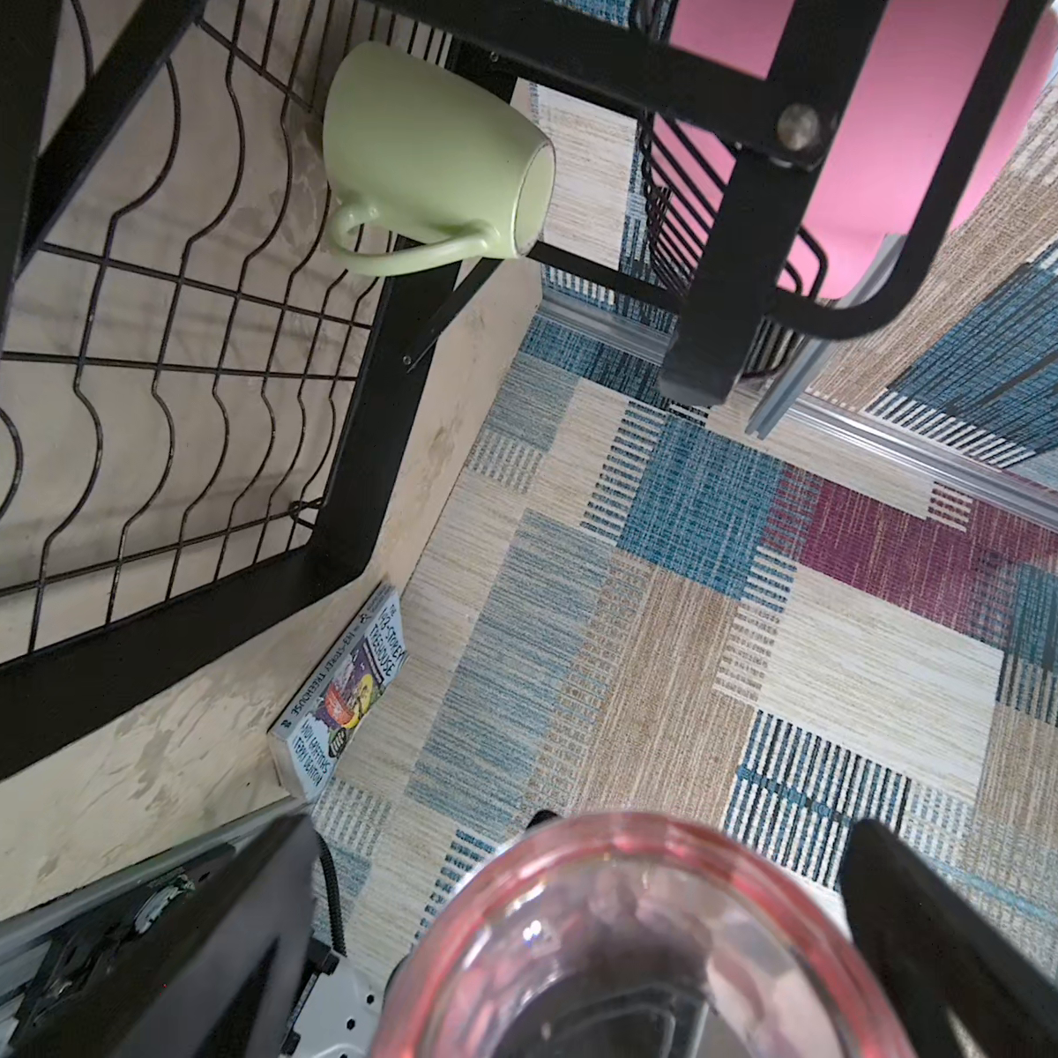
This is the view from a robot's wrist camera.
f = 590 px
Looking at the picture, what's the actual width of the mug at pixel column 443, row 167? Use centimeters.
11.6 cm.
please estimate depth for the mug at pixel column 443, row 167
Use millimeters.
293 mm.
